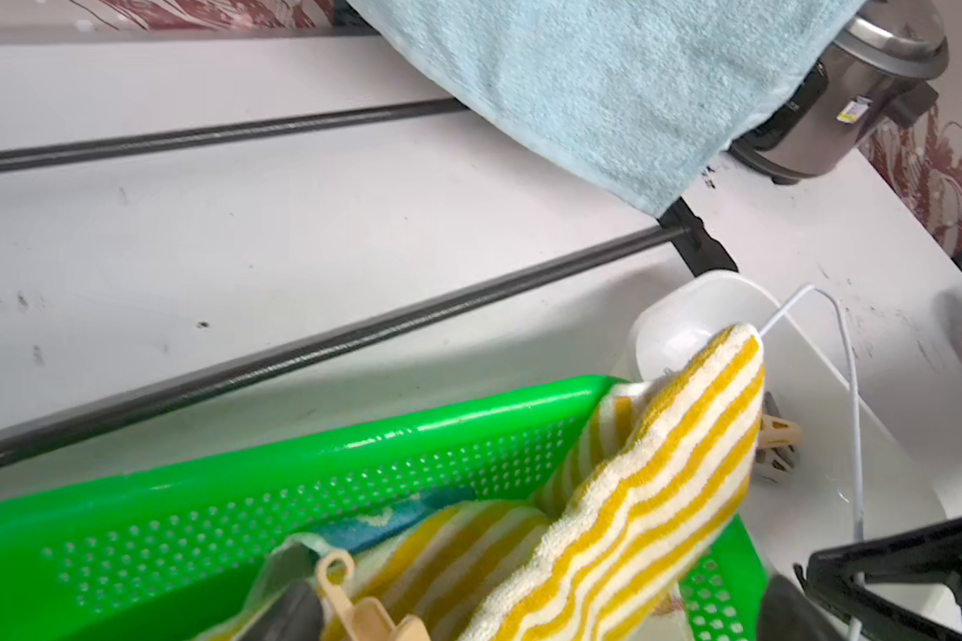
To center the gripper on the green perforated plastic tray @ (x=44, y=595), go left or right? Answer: To grasp the green perforated plastic tray @ (x=44, y=595), the jaws have to slide left.
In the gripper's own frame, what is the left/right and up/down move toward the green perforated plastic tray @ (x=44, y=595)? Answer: Aligning the claw with the green perforated plastic tray @ (x=44, y=595) in the tool frame takes 20.3 cm left and 13.3 cm down.
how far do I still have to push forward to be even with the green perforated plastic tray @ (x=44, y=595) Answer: Along the gripper's pointing direction, the green perforated plastic tray @ (x=44, y=595) lies ahead of the fingertips by 9.7 cm.
